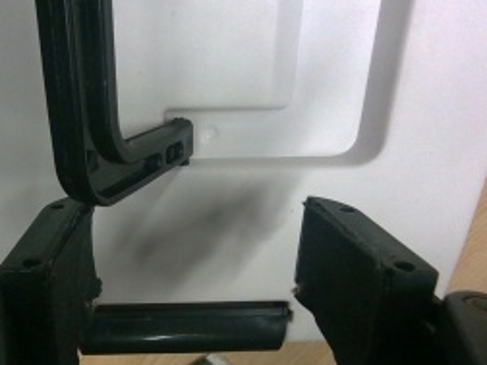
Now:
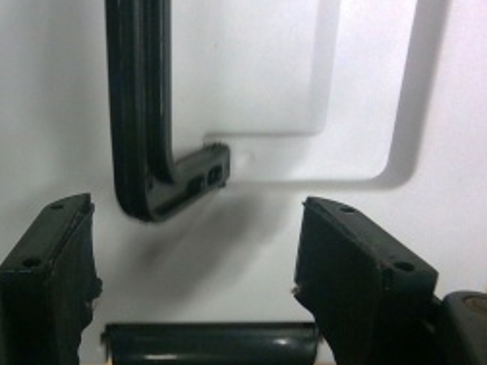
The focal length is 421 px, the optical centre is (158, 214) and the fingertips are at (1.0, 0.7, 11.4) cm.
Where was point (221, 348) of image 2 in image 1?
[190, 329]
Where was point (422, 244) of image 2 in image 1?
[392, 221]
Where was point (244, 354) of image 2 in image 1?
[217, 334]
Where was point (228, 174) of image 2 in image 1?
[190, 151]
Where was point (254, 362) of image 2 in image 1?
[227, 342]
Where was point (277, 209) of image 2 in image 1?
[245, 188]
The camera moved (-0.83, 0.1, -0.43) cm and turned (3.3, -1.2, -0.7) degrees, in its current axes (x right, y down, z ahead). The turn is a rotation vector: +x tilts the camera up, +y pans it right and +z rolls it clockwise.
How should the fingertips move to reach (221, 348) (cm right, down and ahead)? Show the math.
In image 1: (190, 329)
Lens distortion: small
Corrected for the turn = (190, 329) rotated by (-3.3, 1.2, 0.7) degrees = (198, 356)
Parallax in x = 198 - 221 = -23 px
Pixels from centre = 198 - 158 = 40 px
Depth = (focal length × move right - pixels from centre × move ahead) / parallax = (421 × (-0.83) - 40 × (-0.43)) / (-23) = (-349.43 - (-17.2)) / (-23) = -332.23 / (-23) = 14.4 cm
Right of the camera = (x - centre x) × depth / focal length = (221 - 158) × 14.4 / 421 = 2.2 cm
Down from the camera = (y - centre y) × depth / focal length = (348 - 214) × 14.4 / 421 = 4.6 cm
From the fingertips = (right, down, depth) - fingertips = (2.2, 4.6, 14.4) - (1.0, 0.7, 11.4) = (1.2, 3.9, 3.0) cm
Between the fingers? no
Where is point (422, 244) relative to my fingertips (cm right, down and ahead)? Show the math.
In image 1: (392, 221)
Lens distortion: small
Corrected for the turn = (392, 221) rotated by (-3.3, 1.2, 0.7) degrees = (404, 248)
Parallax in x = 404 - 422 = -18 px
Pixels from centre = 404 - 158 = 246 px
Depth = (focal length × move right - pixels from centre × move ahead) / parallax = (421 × (-0.83) - 246 × (-0.43)) / (-18) = (-349.43 - (-105.78)) / (-18) = -243.65 / (-18) = 13.5 cm
Right of the camera = (x - centre x) × depth / focal length = (422 - 158) × 13.5 / 421 = 8.5 cm
Down from the camera = (y - centre y) × depth / focal length = (244 - 214) × 13.5 / 421 = 1.0 cm
From the fingertips = (right, down, depth) - fingertips = (8.5, 1.0, 13.5) - (1.0, 0.7, 11.4) = (7.5, 0.3, 2.1) cm
Between the fingers? no
